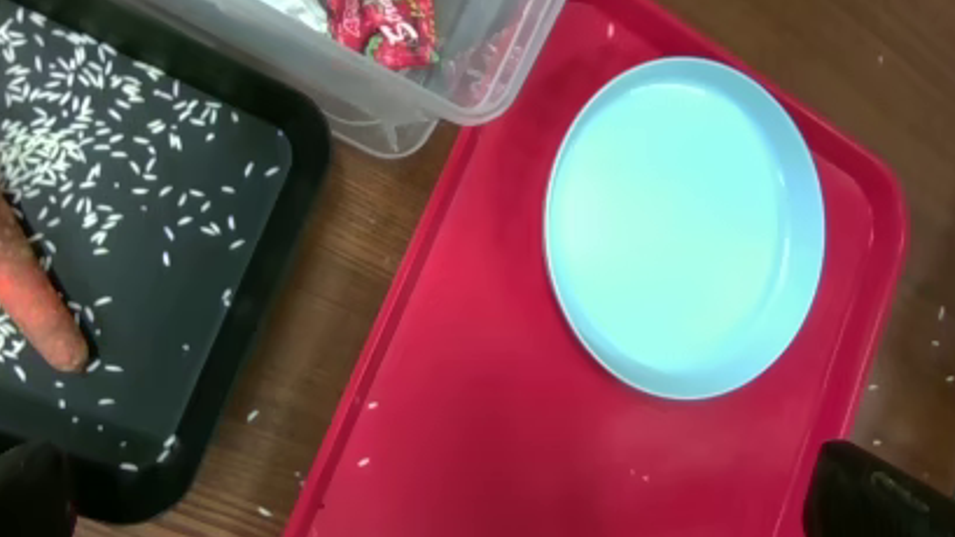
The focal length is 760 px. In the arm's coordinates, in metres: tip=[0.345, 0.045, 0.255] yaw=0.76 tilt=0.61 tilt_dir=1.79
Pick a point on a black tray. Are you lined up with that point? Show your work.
Black tray: pixel (180, 335)
Where the gripper would land if lowered vertically: (243, 318)
Offset right in the image ≈ -0.025 m
Offset up in the image ≈ -0.008 m
Image right, in the arm's axes = (cos(yaw), sin(yaw)) = (cos(0.76), sin(0.76)) = (0.725, 0.689)
Image up, in the arm's axes = (-sin(yaw), cos(yaw)) = (-0.689, 0.725)
Move = offset right × image right + offset up × image up = -0.025 × (0.725, 0.689) + (-0.008) × (-0.689, 0.725) = (-0.013, -0.023) m
Goal = tip + move = (0.345, 0.045) + (-0.013, -0.023) = (0.332, 0.022) m
Length of the move = √((-0.013)² + (-0.023)²) = 0.026 m
Lined up (within 0.02 m)? 0.026 ≥ 0.02, so no
